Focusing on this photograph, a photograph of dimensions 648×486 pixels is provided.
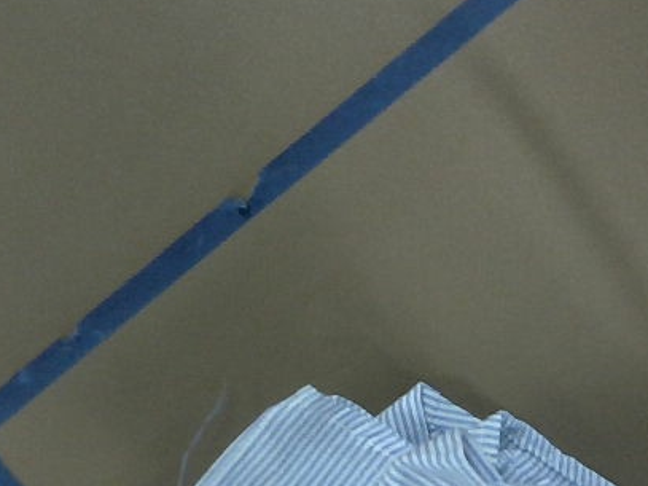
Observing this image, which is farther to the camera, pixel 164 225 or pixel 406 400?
pixel 164 225

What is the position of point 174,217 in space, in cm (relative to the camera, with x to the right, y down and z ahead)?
(-4.6, -0.8, 23.1)

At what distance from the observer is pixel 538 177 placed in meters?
0.22

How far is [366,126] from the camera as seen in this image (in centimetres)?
22.1

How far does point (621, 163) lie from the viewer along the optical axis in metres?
0.21

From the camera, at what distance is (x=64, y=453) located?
246 millimetres

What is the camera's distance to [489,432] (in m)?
0.20

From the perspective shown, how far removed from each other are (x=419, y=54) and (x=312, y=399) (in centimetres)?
10.5

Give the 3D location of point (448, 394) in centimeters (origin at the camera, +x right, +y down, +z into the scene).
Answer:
(3.9, 4.7, 22.8)

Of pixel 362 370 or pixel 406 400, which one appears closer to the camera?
pixel 406 400

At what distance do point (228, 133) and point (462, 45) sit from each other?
75mm

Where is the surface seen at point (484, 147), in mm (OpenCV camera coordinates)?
(48, -29, 219)

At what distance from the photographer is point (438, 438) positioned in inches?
8.02

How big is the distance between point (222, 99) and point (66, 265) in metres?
0.07

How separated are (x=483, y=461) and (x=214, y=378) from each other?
3.45 inches

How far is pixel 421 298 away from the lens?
22.6 centimetres

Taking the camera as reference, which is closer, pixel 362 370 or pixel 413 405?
pixel 413 405

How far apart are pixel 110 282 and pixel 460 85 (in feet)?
0.41

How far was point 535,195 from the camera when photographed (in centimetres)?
21.8

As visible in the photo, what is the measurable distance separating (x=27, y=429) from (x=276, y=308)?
9.4cm

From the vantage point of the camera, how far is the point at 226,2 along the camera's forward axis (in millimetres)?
222
